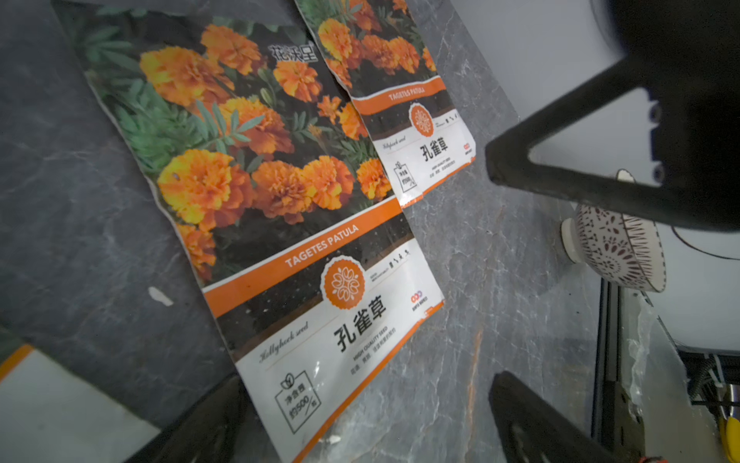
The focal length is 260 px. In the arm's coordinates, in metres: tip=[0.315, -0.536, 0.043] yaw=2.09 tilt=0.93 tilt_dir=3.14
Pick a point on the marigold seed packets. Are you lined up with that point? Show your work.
Marigold seed packets: pixel (256, 160)
Going straight down, the gripper lands at: (334, 369)
Error right in the image ~ -0.043 m
Error up in the image ~ 0.086 m
Image right, in the arm's axes = (cos(yaw), sin(yaw)) = (cos(2.09), sin(2.09)) = (-0.496, 0.868)
Image up, in the arm's axes = (-sin(yaw), cos(yaw)) = (-0.868, -0.496)
Move = error right * image right + error up * image up = -0.043 * (-0.496, 0.868) + 0.086 * (-0.868, -0.496) = (-0.053, -0.080) m
Goal = tip + move = (0.315, -0.536) + (-0.053, -0.080) = (0.262, -0.616) m
Length of the move = sqrt((-0.053)**2 + (-0.080)**2) = 0.096 m
Lined up (within 0.02 m)? 0.096 >= 0.02, so no
